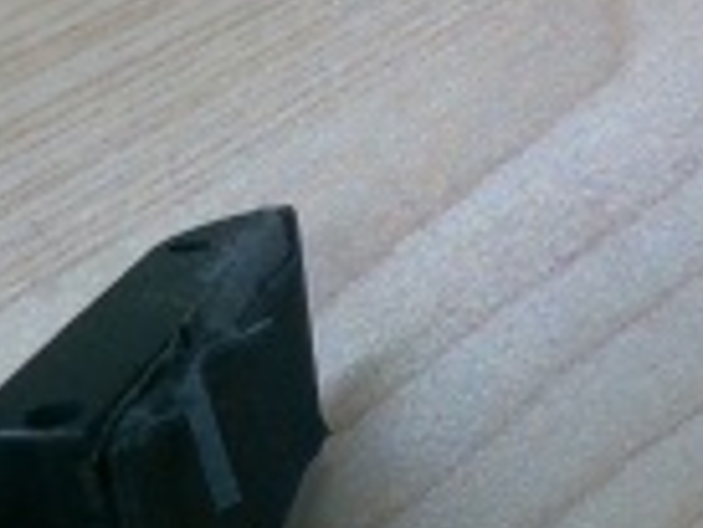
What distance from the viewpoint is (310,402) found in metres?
0.106

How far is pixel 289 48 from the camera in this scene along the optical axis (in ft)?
0.428

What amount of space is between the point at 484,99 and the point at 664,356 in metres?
0.035

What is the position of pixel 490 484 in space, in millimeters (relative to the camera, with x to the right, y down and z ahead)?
(13, 21, 103)

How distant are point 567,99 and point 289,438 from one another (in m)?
0.050

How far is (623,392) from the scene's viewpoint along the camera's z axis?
10.4 cm

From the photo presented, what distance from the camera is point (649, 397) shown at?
10.3 cm

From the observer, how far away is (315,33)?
0.131 meters

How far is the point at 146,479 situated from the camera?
70 millimetres

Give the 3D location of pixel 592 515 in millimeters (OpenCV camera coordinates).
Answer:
(22, 23, 99)

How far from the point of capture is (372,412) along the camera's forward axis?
109 mm

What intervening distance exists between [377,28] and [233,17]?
1.6 centimetres

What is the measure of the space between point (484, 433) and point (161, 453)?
1.63 inches

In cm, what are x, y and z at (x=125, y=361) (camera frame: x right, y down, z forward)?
(-1.3, 0.6, 7.5)

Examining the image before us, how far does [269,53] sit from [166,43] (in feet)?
0.038

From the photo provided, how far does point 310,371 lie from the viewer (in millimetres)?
105

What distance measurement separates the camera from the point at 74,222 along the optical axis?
125 millimetres
